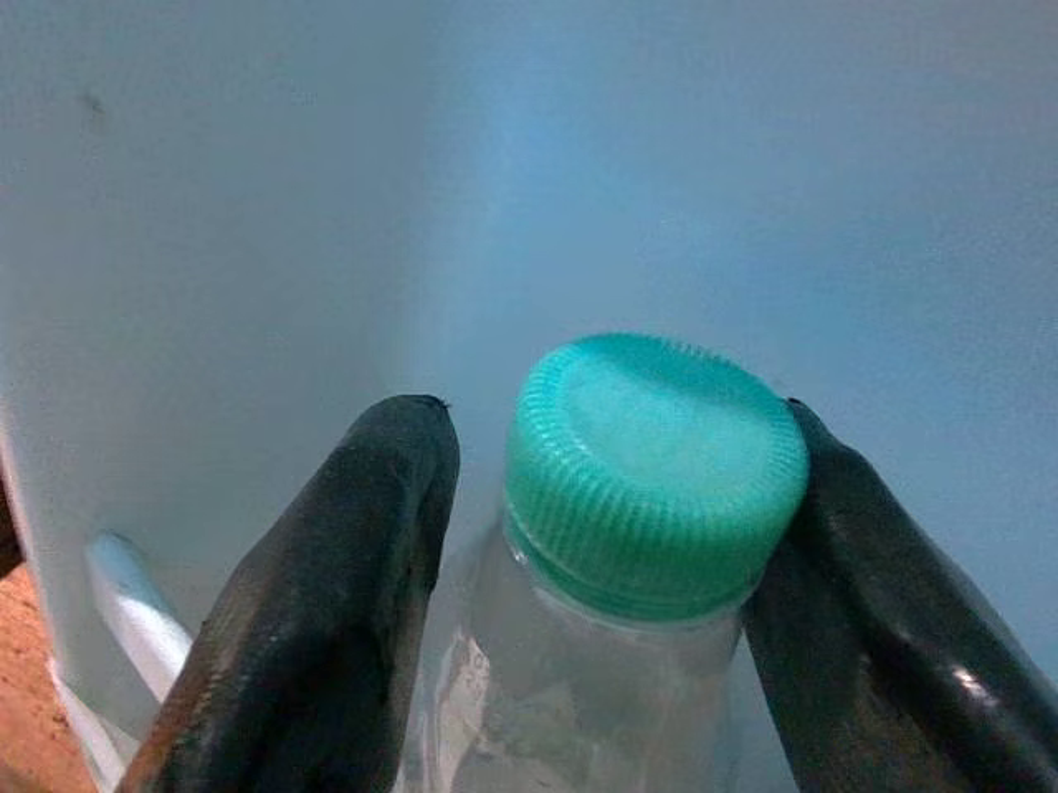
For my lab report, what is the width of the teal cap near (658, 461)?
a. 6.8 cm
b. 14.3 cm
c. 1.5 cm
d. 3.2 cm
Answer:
d
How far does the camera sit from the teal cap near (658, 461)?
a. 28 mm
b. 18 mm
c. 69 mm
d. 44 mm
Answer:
c
